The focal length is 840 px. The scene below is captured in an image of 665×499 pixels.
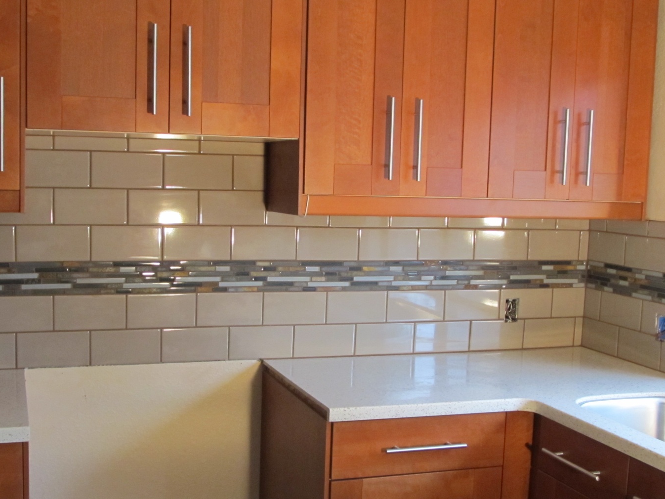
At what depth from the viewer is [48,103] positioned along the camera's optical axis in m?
2.09

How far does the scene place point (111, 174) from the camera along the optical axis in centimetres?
248

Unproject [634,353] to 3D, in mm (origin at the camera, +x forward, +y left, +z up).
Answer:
(2810, -994, -345)

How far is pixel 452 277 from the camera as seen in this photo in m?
2.87

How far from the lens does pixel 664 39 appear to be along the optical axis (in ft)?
8.84

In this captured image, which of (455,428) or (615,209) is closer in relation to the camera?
(455,428)

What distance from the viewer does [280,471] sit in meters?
2.50

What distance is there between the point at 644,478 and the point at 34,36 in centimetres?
179

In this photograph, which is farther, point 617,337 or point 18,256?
point 617,337

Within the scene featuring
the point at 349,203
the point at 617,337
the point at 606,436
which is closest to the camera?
the point at 606,436

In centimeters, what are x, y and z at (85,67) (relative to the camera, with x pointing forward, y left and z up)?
(211, 62, 46)

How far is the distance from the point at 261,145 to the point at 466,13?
0.72 m

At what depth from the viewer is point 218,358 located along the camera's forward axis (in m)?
2.62

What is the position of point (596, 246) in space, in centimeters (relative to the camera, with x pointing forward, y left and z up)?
(301, -93, 1)

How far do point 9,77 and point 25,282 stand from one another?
64cm

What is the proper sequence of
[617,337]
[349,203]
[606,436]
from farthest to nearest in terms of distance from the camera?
[617,337], [349,203], [606,436]

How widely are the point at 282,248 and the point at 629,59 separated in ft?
4.03

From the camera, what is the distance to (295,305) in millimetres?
2686

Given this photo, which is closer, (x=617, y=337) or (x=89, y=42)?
(x=89, y=42)

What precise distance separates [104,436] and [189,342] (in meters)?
0.38

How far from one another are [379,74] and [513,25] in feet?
1.48

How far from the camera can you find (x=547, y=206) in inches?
103

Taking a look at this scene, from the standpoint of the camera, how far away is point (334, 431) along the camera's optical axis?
213cm
